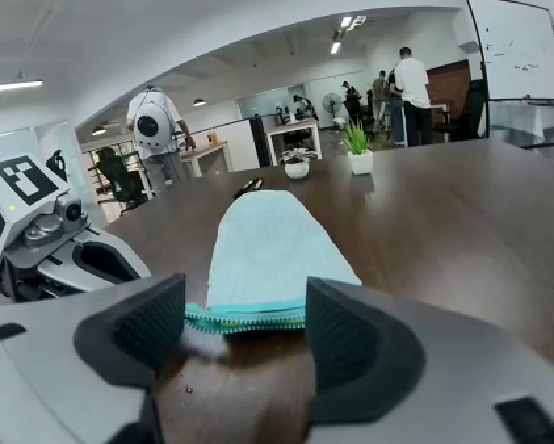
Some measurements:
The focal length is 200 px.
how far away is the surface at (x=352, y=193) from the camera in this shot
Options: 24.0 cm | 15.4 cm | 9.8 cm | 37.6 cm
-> 37.6 cm
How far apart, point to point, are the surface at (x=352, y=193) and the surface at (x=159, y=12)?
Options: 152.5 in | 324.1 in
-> 152.5 in
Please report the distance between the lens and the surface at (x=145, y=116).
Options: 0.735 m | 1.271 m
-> 1.271 m
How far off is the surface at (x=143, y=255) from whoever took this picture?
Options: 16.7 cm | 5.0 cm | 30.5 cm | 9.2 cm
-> 30.5 cm
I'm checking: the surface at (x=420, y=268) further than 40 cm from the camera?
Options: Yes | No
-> No
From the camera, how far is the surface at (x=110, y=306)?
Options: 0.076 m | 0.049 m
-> 0.049 m
